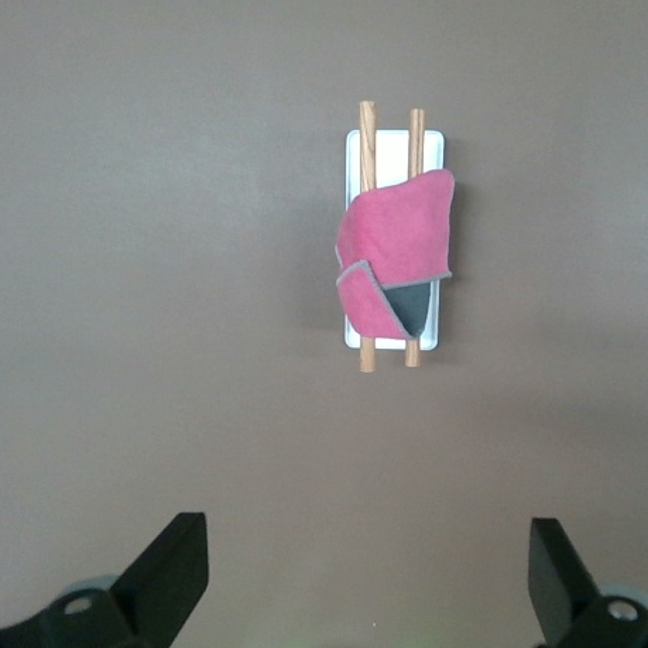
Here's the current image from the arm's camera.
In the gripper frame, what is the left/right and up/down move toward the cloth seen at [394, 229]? 0.0 inches to the right and 5.1 inches up, then it's aligned.
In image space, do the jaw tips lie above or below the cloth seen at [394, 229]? In the photo, the jaw tips are below the cloth seen at [394, 229].
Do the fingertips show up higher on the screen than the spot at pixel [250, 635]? Yes.
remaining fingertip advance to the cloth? Still 13.5 inches.
